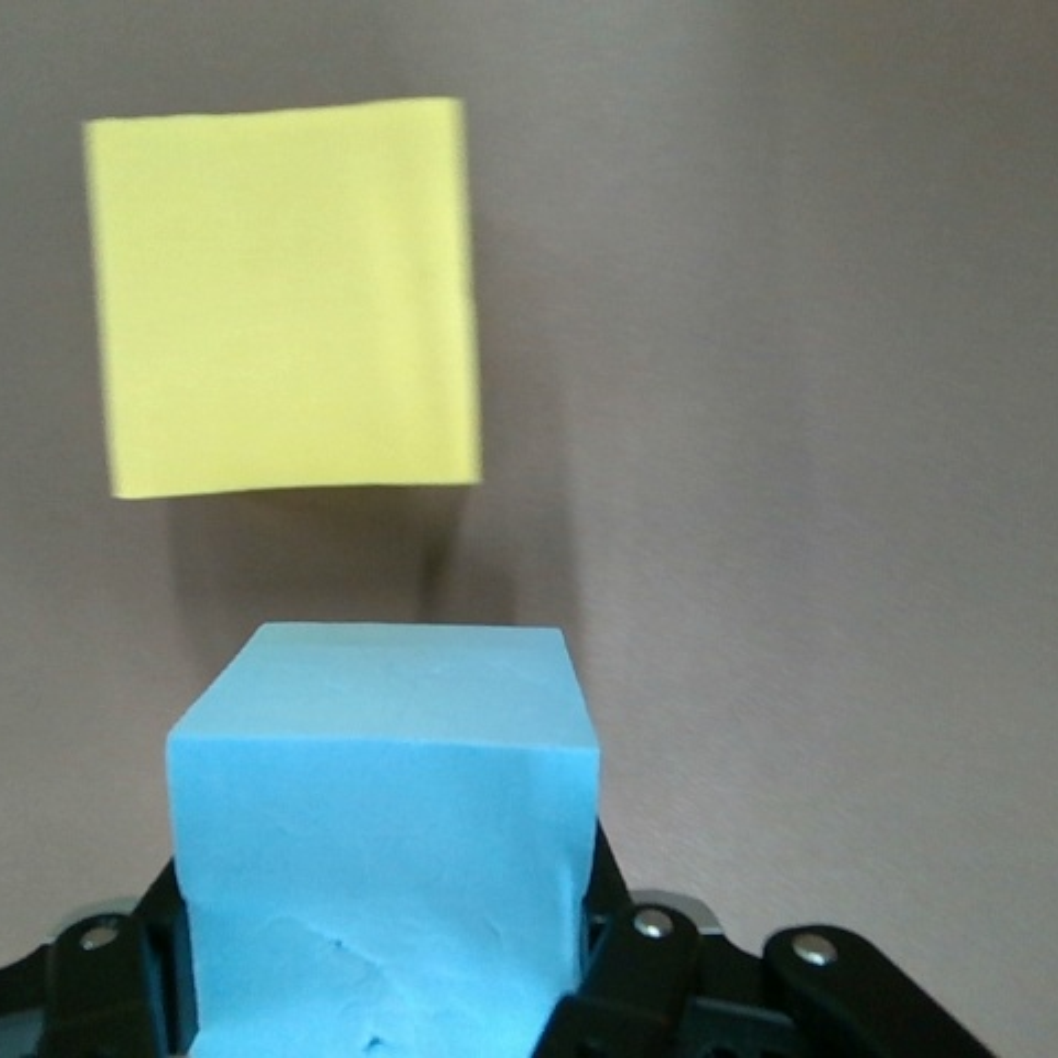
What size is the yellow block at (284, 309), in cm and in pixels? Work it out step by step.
Real size ≈ 6.0 cm
Opposite edges: (273, 112), (295, 486)
Size in pixels = √((295 - 273)² + (486 - 112)²) = 375 px
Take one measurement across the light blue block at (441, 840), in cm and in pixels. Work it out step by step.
Real size ≈ 5.9 cm
Opposite edges: (175, 840), (591, 840)
Size in pixels = 591 - 175 = 416 px
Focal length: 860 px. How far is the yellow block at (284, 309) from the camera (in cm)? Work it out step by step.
Distance = focal length × real size / size in pixels = 860 × 6.0 / 375 = 13.8 cm
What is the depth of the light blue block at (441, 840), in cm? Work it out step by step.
Distance = focal length × real size / size in pixels = 860 × 5.9 / 416 = 12.2 cm
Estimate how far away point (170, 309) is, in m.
0.138
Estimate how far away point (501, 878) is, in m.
0.122
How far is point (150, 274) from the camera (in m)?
0.138
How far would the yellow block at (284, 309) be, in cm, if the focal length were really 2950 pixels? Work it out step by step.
Distance = focal length × real size / size in pixels = 2950 × 6.0 / 375 = 47.2 cm
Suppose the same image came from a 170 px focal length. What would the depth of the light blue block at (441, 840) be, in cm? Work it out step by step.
Distance = focal length × real size / size in pixels = 170 × 5.9 / 416 = 2.4 cm
